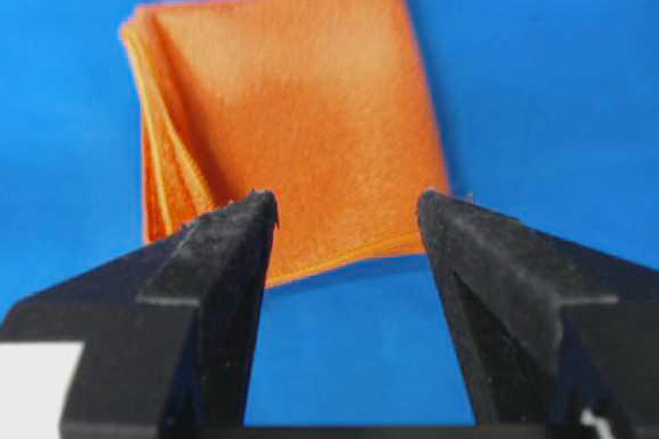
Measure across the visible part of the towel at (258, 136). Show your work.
Actual span ≈ 14.4 cm
Edges: (143, 154), (434, 111)
Span in the image = √((434 - 143)² + (154 - 111)²) = 294 px
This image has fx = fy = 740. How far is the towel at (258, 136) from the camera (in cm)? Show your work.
Depth = focal length × actual span / span in the image = 740 × 14.4 / 294 = 36.2 cm
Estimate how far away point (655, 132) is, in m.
0.36
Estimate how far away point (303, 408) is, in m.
0.33
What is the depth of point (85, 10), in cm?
40.3
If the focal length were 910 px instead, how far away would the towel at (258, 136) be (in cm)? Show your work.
Depth = focal length × actual span / span in the image = 910 × 14.4 / 294 = 44.6 cm
